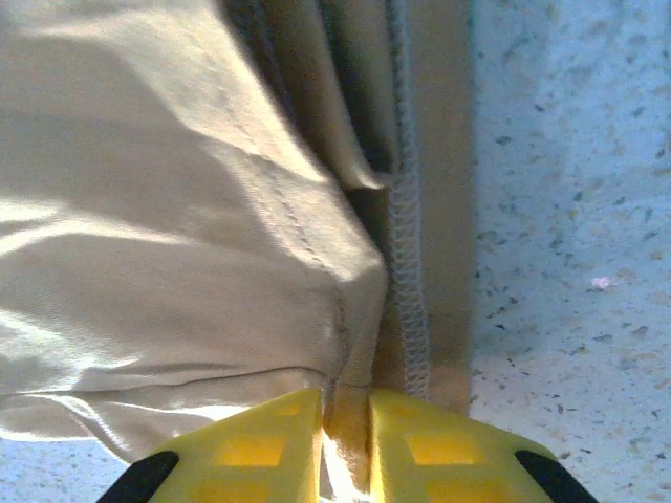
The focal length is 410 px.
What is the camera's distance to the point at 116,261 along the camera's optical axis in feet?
0.348

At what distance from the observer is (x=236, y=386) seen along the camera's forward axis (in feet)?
0.383

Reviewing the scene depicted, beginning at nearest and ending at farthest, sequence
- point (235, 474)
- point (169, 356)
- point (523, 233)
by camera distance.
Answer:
point (235, 474), point (523, 233), point (169, 356)

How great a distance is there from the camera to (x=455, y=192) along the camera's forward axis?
0.080 metres

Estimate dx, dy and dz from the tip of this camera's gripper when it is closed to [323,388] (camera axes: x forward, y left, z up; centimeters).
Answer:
(1.4, 0.5, 0.0)

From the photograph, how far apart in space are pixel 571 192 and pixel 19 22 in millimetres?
113

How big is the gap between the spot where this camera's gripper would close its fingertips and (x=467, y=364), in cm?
3.2

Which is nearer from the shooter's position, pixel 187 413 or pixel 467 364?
pixel 467 364

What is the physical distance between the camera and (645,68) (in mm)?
64

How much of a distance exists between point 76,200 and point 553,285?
0.111 m

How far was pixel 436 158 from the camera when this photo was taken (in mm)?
78

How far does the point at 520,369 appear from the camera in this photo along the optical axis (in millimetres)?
96

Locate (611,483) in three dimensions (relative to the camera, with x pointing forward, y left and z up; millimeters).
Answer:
(105, -71, -59)

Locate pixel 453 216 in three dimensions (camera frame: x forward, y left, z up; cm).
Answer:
(8.2, -2.3, 0.8)

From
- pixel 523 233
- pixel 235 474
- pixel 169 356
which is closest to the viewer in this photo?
pixel 235 474

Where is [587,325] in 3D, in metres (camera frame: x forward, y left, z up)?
(0.087, -0.053, -0.015)

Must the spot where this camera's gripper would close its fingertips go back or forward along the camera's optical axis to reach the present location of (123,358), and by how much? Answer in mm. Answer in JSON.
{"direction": "forward", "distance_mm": 26}

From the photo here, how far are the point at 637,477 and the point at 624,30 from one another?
0.341 ft

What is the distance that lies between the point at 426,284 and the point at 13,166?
0.101 m

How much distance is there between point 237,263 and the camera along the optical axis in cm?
9.9

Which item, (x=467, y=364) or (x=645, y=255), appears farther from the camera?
(x=467, y=364)

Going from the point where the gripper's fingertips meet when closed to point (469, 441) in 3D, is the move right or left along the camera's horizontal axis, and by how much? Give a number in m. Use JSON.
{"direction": "right", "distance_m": 0.020}

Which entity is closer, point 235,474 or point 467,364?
point 235,474

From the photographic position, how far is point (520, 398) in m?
0.100

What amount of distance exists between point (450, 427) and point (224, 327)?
0.205 ft

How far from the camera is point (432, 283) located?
0.089 meters

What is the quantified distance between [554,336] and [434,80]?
6.1cm
